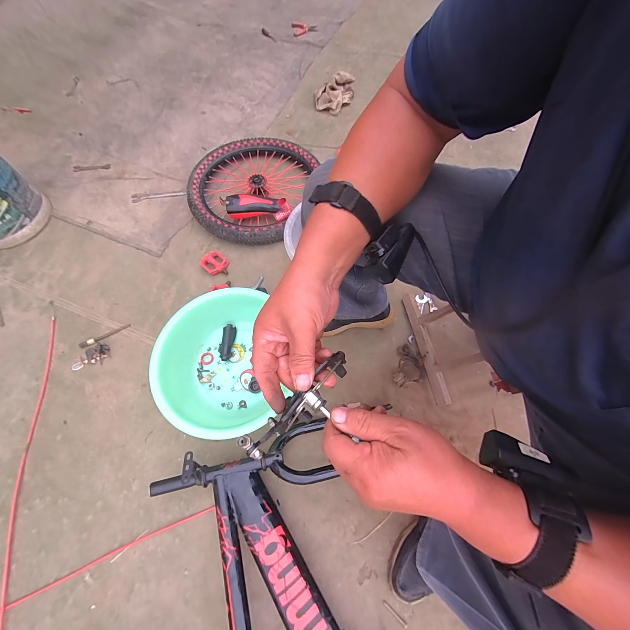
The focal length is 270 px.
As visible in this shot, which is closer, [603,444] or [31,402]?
[603,444]

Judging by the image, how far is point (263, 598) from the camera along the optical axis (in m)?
0.553

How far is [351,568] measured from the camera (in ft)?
1.866

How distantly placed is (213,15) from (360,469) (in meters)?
2.223

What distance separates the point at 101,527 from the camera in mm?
600

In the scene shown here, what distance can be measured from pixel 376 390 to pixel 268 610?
0.502m

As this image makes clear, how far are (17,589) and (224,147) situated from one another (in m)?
1.313

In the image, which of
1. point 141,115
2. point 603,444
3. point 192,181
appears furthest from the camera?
point 141,115

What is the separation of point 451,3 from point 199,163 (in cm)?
102.4

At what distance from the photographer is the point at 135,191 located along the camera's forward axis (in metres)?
1.057

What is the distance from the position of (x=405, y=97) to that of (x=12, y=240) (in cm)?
129.4

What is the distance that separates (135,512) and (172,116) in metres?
1.530

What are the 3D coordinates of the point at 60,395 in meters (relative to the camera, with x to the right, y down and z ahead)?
(-0.680, 0.214, 0.725)

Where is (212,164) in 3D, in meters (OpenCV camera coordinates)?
(-0.383, -0.561, 1.013)

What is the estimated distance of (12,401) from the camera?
715mm

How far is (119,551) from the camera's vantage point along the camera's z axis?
58.2 centimetres

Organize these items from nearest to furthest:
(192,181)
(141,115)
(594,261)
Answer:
(594,261) < (192,181) < (141,115)

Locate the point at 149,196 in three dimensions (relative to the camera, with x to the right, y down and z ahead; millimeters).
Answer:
(-640, -461, 1052)

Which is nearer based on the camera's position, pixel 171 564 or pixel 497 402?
pixel 171 564

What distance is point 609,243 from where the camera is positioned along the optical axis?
0.171m

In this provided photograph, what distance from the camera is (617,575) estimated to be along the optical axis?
0.169m

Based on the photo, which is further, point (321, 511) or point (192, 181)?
point (192, 181)

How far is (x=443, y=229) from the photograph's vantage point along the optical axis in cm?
34.4
